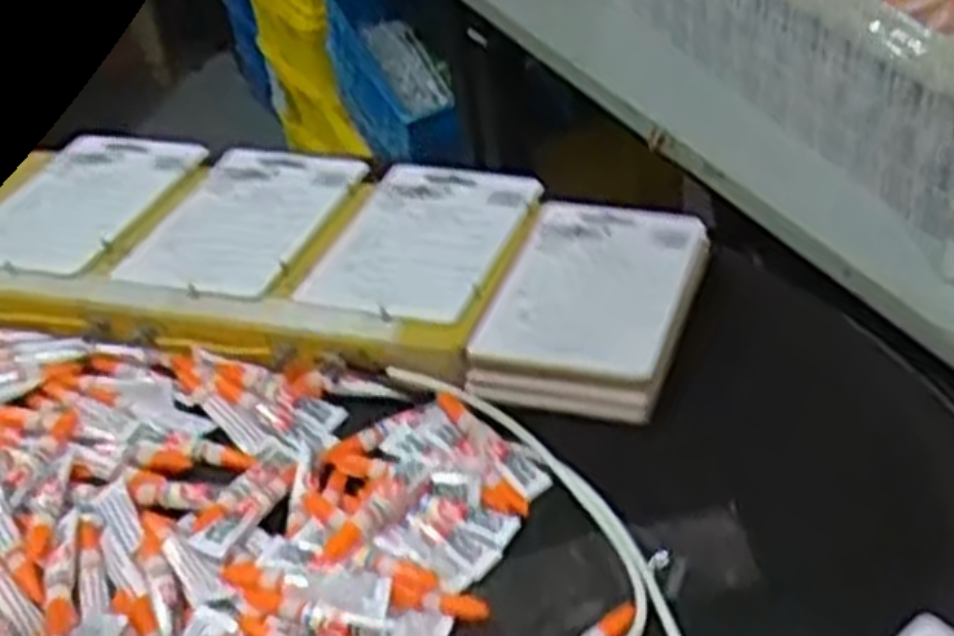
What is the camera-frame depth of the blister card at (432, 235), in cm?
77.8
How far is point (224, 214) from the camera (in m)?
0.805
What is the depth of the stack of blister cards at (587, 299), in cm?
74.2
